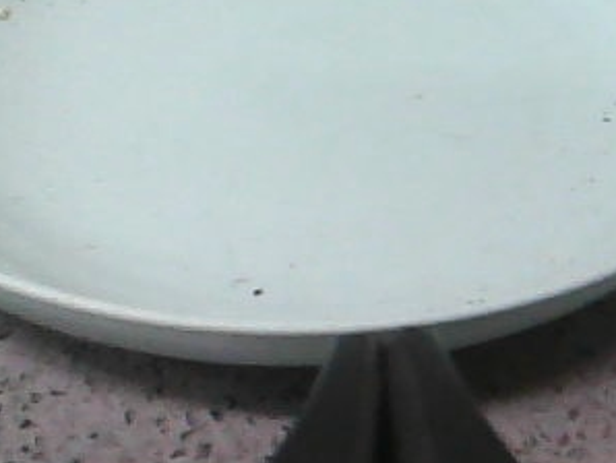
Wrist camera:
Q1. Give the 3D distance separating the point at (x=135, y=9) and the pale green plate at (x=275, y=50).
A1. I'd say 3.8 centimeters.

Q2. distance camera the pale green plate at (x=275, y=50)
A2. Depth: 23.5 centimeters.

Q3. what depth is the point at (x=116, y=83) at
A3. It's roughly 22.5 centimeters from the lens.

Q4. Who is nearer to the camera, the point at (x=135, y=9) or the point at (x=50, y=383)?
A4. The nearer one is the point at (x=50, y=383).

